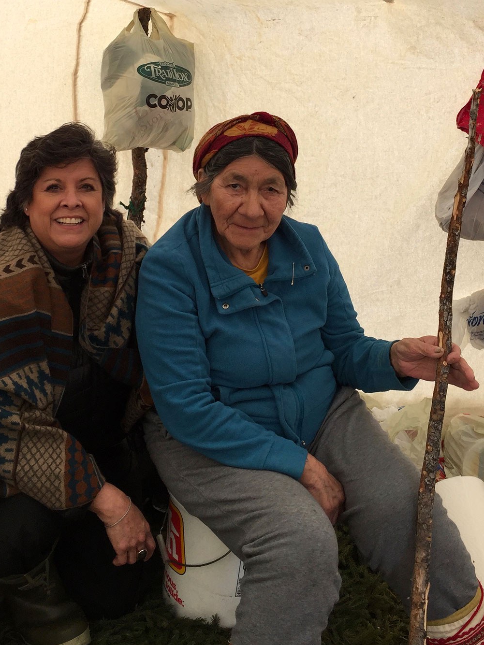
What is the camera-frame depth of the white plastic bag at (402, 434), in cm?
265.6
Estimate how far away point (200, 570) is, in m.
1.748
